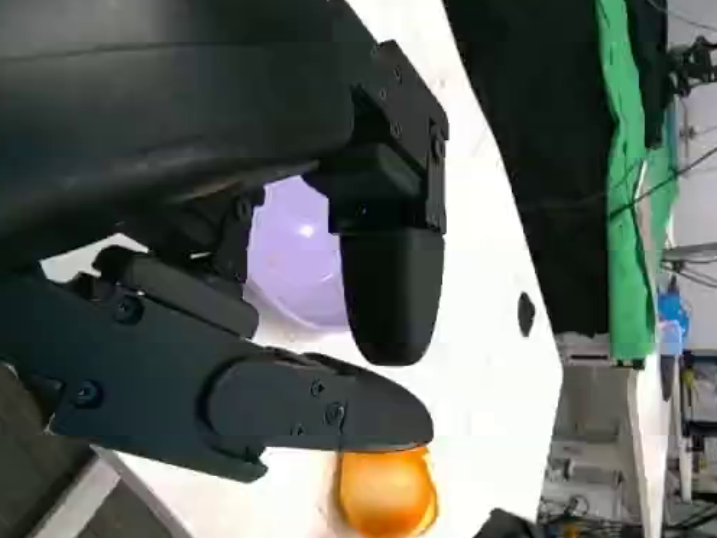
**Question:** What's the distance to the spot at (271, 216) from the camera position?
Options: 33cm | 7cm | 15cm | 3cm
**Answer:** 33cm

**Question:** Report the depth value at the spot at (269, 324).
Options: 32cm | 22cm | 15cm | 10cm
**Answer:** 32cm

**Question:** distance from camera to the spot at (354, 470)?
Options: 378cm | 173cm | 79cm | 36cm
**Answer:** 36cm

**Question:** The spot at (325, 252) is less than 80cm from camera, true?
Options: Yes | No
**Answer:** Yes

